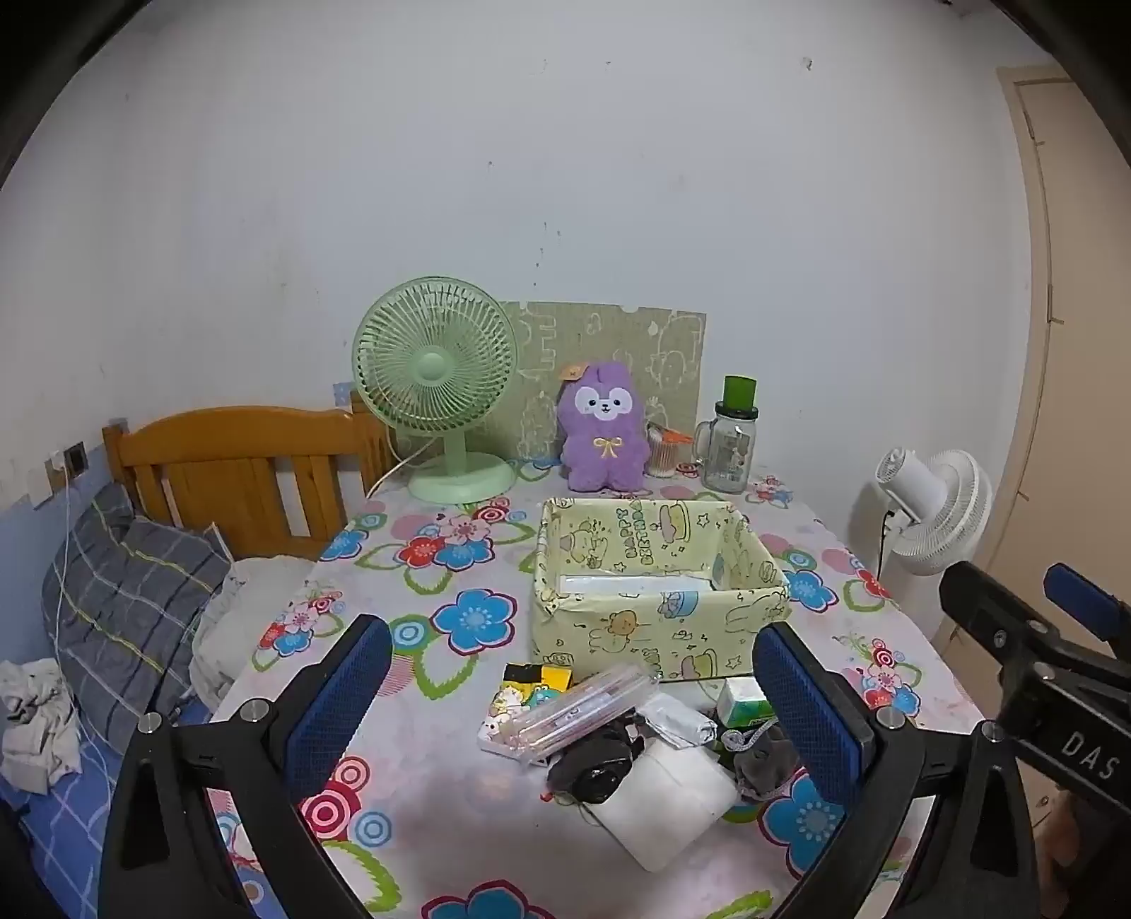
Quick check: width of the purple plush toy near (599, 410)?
Close to 125 millimeters.
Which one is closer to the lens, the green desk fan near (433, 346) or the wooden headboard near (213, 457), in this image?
The green desk fan, it seems.
